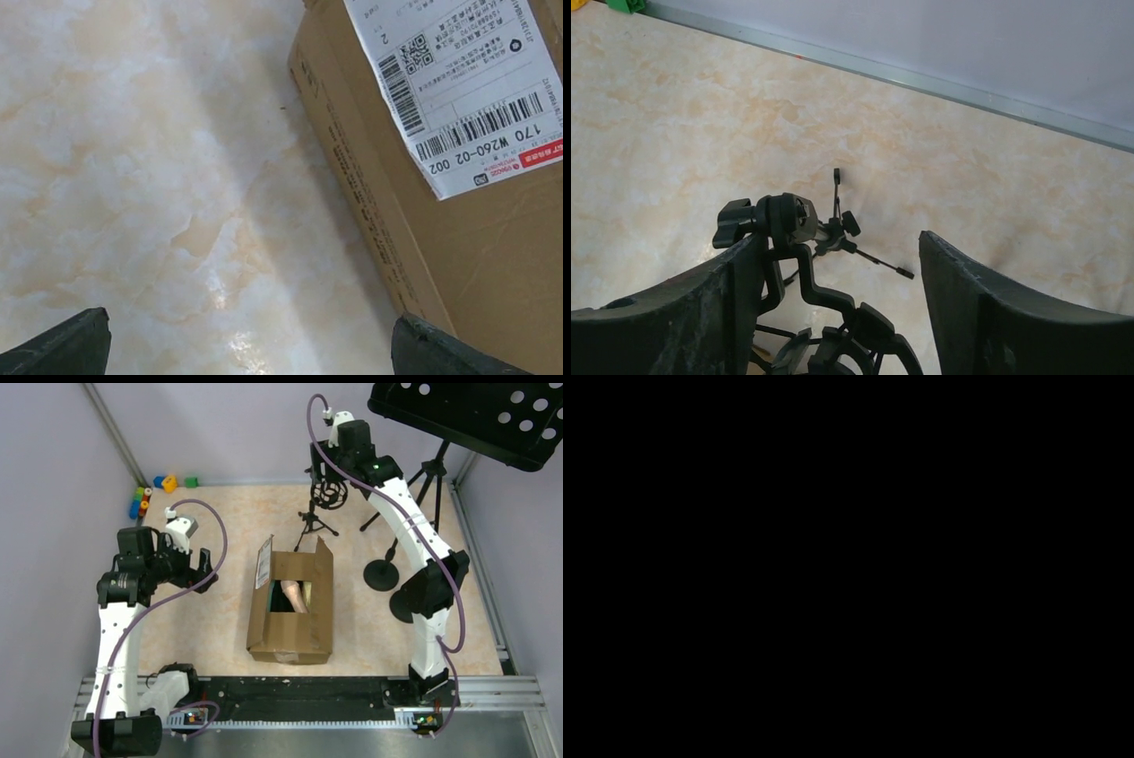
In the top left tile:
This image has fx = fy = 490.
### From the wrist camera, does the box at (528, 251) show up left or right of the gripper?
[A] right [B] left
A

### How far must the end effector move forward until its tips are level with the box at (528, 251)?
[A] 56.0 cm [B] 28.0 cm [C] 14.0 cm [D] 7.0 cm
D

